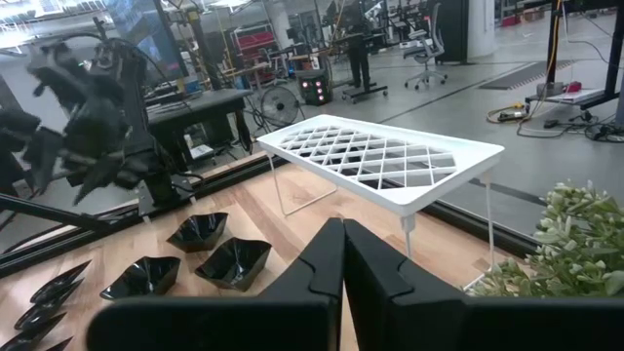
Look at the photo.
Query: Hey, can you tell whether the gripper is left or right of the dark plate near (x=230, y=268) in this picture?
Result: right
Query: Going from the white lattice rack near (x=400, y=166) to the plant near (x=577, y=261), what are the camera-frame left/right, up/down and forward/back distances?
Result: right: 2.0 cm, down: 4.8 cm, back: 20.9 cm
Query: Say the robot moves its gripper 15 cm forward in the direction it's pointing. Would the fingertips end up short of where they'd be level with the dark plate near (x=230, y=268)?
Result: yes
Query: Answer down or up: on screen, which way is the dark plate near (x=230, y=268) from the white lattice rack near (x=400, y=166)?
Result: down
